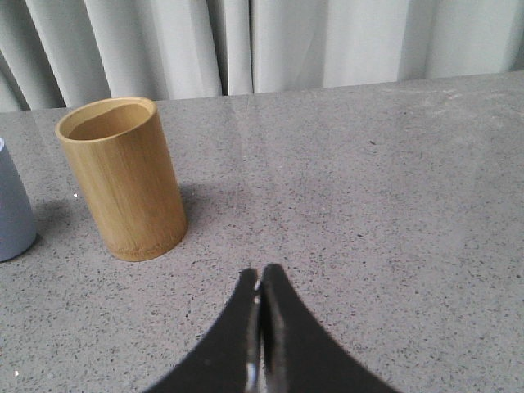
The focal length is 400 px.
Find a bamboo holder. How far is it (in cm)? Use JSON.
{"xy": [111, 138], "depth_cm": 30.1}
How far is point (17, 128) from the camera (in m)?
0.64
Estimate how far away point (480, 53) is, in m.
0.65
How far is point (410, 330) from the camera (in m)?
0.29
